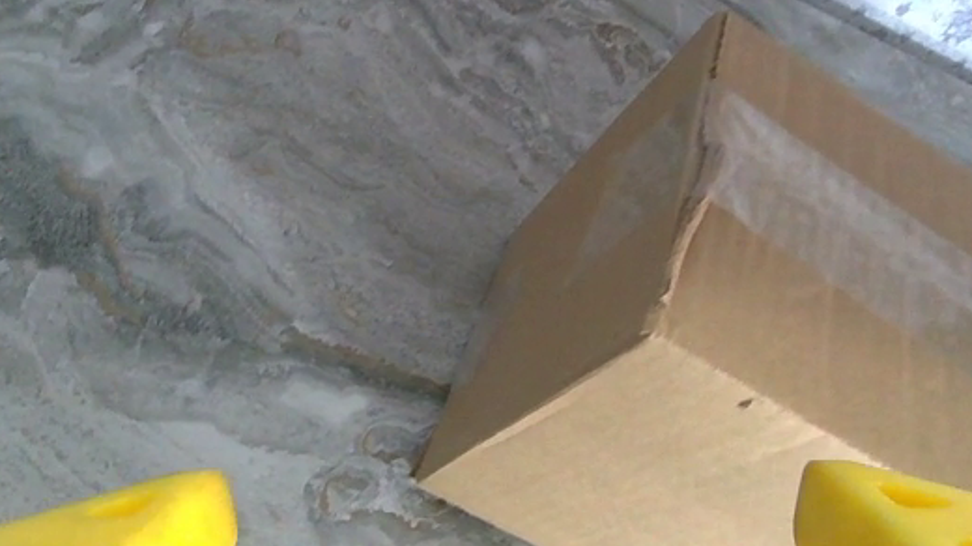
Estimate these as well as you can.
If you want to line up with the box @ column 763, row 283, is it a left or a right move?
right
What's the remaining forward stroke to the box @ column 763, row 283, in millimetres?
91 mm
